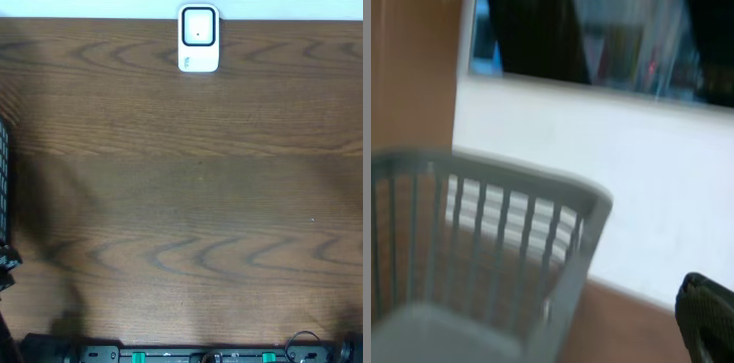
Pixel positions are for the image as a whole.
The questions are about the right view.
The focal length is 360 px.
Measured sideways from the fingers, the position of the grey basket located at (472, 242) is 2.0 in to the left.
The grey basket located at (472, 242) lies ahead of the gripper tips, along the gripper axis, by 13.4 in.
